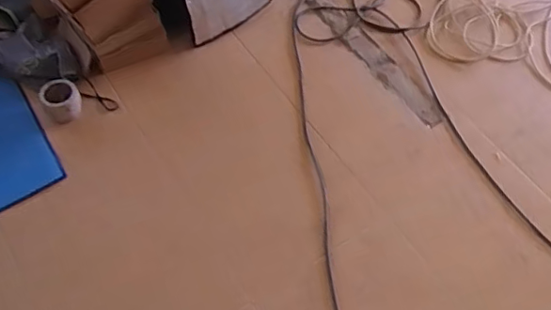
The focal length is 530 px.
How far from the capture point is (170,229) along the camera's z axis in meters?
1.56

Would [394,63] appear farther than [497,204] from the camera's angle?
Yes

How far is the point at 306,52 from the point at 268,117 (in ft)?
1.16

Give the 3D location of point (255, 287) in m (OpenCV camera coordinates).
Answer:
(-0.058, 0.380, 1.519)

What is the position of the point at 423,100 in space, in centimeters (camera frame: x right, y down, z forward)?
(52.4, -19.5, 188.3)

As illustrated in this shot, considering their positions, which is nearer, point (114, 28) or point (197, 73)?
point (114, 28)

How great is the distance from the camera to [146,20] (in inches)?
65.71

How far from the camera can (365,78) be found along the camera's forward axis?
193.7cm

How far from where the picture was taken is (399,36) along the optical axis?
2020 millimetres

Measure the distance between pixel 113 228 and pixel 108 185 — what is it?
0.14m

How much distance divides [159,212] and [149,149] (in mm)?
221

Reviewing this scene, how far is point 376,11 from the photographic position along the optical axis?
2075mm

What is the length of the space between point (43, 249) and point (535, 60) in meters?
1.82

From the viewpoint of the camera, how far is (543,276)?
1595 mm

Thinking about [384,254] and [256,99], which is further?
[256,99]

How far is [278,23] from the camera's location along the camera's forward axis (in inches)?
78.93

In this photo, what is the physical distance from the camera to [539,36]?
2.10 meters

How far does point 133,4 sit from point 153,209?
2.017ft

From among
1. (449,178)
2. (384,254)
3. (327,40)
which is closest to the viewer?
(384,254)

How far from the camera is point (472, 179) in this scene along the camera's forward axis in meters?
1.77

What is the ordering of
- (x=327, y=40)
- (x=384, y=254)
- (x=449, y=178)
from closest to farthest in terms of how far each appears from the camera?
(x=384, y=254) → (x=449, y=178) → (x=327, y=40)

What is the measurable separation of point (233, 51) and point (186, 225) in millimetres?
674

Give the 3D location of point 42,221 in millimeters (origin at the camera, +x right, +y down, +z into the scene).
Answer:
(-645, 184, 1473)
